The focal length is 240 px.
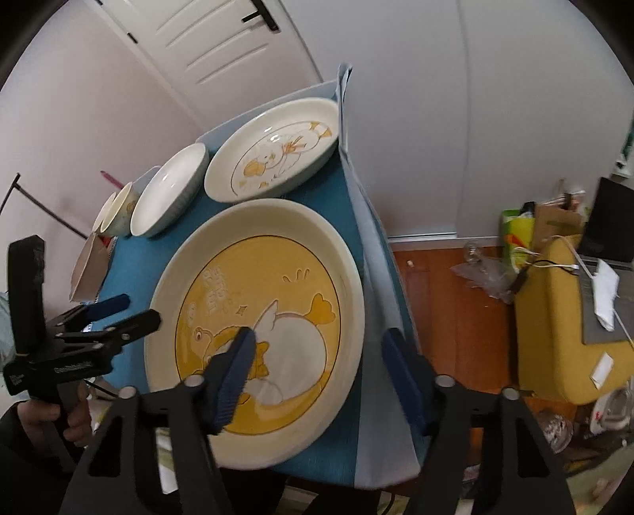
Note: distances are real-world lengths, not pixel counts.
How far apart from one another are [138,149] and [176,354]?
1.348 m

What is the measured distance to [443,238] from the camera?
0.925 metres

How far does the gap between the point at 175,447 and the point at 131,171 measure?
55.95 inches

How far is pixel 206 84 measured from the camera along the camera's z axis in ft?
3.553

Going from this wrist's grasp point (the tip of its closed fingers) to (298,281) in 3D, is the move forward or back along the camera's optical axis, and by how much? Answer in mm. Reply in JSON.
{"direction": "forward", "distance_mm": 65}

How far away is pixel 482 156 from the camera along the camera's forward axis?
0.524m

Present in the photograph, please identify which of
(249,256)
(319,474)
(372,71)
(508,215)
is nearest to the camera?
(319,474)

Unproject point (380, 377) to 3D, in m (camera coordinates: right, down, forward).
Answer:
(0.043, 0.074, 0.150)

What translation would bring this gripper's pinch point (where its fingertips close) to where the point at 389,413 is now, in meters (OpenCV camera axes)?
(0.047, 0.059, 0.006)

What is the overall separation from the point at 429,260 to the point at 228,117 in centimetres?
151.8

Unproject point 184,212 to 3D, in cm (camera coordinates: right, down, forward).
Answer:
(-20.8, -8.9, 33.6)

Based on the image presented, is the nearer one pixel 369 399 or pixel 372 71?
pixel 369 399

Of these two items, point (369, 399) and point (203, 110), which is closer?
point (369, 399)

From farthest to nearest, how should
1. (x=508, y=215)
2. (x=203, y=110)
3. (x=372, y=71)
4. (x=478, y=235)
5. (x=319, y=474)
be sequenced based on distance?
(x=203, y=110) > (x=478, y=235) > (x=508, y=215) > (x=372, y=71) > (x=319, y=474)

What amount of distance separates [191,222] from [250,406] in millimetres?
272

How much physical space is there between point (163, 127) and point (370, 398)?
1.673 meters

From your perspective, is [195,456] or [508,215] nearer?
[195,456]

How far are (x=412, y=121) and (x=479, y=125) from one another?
184 millimetres

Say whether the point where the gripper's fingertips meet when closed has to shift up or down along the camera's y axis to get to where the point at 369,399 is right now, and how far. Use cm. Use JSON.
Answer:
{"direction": "down", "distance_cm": 5.3}

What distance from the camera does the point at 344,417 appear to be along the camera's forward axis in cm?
15.4

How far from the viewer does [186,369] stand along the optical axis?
20.6 centimetres

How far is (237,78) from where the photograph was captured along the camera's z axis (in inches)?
42.18

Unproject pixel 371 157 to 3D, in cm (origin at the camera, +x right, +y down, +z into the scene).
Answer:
(15.6, -31.7, 63.2)

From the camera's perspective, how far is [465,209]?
0.746 meters

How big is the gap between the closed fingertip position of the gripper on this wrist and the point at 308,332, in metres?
0.050

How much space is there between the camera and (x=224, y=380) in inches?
3.00

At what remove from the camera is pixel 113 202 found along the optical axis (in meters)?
0.417
